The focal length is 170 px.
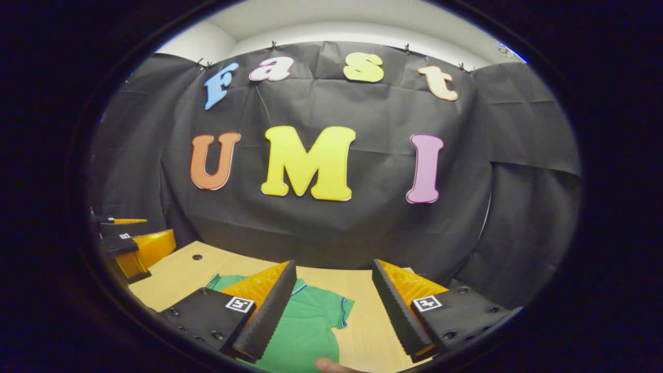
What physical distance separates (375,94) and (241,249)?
3.377 ft

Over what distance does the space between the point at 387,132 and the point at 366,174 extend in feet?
0.717

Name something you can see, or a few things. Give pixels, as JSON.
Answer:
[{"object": "table", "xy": [171, 275]}, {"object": "shirt", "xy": [305, 331]}]

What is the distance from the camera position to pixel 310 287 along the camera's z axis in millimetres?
522

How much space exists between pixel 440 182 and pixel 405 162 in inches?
7.57

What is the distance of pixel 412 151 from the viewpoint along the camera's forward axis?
59.6cm

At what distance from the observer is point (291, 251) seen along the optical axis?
0.653 m

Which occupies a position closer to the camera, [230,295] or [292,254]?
[230,295]

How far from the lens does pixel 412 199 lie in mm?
607

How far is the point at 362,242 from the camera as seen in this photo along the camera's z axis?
639 mm

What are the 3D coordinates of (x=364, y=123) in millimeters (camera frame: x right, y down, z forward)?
(129, -313, 611)

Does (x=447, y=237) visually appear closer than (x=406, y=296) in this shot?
No

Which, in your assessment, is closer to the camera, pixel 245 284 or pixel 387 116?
pixel 245 284

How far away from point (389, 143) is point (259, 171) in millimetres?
539

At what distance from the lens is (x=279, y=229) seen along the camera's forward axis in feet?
2.079

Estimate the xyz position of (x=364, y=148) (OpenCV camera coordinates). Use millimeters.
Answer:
(125, -184, 610)

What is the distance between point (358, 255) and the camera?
654 mm

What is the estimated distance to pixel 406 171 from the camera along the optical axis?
60.0 centimetres
